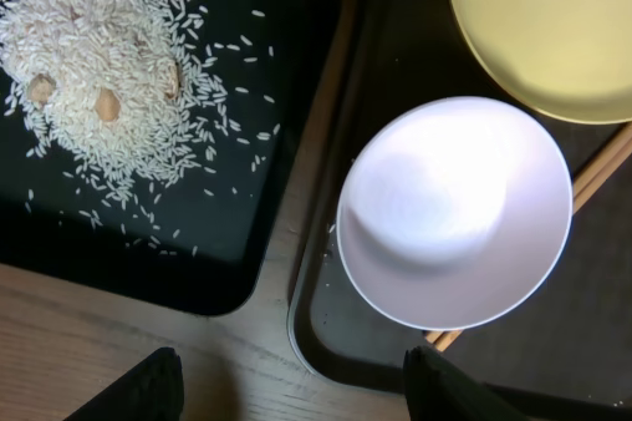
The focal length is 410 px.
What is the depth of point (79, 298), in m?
0.255
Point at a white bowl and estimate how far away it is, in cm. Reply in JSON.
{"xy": [454, 207], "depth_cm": 24.3}
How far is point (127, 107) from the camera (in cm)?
22.3
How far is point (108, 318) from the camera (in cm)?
26.0
